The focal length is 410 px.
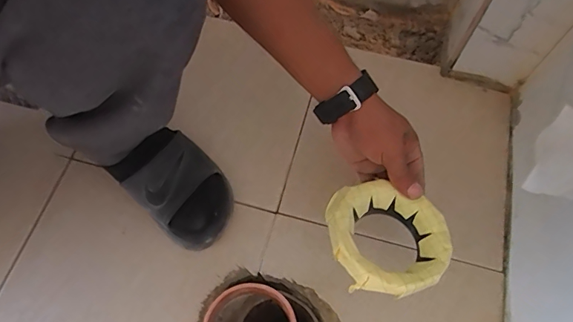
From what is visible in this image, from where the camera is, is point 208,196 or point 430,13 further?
point 430,13

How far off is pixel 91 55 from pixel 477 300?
19.45 inches

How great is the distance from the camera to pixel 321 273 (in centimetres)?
51.4

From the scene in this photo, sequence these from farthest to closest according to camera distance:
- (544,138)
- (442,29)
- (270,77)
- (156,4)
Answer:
(442,29)
(270,77)
(544,138)
(156,4)

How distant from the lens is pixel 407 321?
48.5 centimetres

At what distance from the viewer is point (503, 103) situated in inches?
24.11

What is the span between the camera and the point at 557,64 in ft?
1.683

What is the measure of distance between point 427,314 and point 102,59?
44.7 centimetres

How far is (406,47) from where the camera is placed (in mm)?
696

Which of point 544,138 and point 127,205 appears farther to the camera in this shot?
point 127,205

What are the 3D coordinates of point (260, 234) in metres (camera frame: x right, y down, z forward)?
(-0.034, 0.096, 0.540)

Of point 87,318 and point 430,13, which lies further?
point 430,13

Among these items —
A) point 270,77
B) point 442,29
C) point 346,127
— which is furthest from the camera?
point 442,29

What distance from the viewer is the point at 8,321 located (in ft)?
1.603

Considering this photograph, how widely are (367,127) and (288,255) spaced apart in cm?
20.0

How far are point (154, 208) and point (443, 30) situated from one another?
0.535 meters

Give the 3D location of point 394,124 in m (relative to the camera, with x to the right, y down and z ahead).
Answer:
(0.111, -0.038, 0.425)

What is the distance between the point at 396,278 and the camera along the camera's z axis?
15.16 inches

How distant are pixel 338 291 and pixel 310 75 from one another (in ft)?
0.857

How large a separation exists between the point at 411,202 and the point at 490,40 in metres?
0.266

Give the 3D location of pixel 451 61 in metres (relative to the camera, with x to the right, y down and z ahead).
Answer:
(0.242, -0.146, 0.608)

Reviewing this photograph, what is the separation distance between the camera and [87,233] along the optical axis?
0.536 meters

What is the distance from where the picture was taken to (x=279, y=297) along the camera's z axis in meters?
0.480
